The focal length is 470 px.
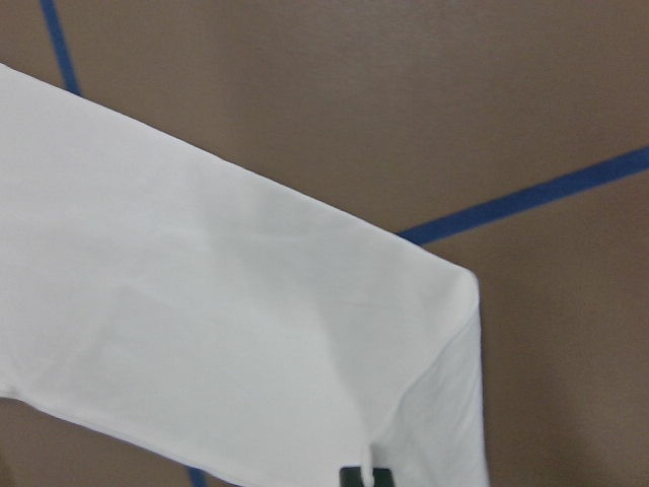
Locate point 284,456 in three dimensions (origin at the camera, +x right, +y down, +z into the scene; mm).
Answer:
(-23, 117, 256)

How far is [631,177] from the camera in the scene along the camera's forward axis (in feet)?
0.706

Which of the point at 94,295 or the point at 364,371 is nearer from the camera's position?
the point at 364,371

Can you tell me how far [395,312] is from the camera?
23.9cm

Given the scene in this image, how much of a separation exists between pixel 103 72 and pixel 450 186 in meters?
0.213

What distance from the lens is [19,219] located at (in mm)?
297

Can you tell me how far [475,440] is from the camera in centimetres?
22.8

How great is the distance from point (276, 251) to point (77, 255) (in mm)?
130

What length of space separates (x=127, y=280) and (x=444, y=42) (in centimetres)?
22.0

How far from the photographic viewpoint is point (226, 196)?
0.262 m

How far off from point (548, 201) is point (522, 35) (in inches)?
3.18

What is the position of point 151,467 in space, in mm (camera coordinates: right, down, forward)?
(-103, 134, 278)

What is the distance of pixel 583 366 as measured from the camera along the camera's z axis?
0.729 ft

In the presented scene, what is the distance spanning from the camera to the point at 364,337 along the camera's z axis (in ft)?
0.800

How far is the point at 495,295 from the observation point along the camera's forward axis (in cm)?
23.1

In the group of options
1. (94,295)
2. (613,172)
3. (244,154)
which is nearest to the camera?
(613,172)

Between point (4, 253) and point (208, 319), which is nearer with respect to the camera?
point (208, 319)

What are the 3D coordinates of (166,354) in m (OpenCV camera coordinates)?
(-0.093, 0.066, 0.273)

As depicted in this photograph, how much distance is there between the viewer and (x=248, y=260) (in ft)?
0.848

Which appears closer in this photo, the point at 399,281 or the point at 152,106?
the point at 399,281

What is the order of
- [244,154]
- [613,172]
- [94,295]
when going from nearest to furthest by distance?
1. [613,172]
2. [244,154]
3. [94,295]

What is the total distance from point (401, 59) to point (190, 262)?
159mm

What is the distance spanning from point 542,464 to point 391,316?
3.96 inches
